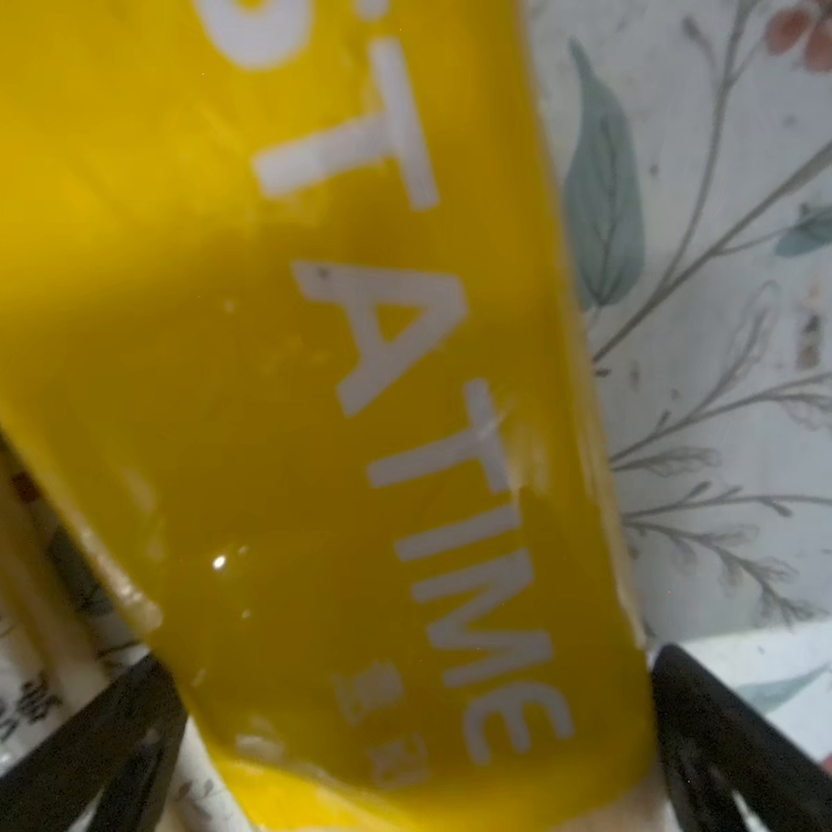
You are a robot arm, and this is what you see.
Query: Exercise: find the lateral displacement from the fingertips to the glossy yellow bag at pixel column 105, row 171.
Result: left 3.6 cm
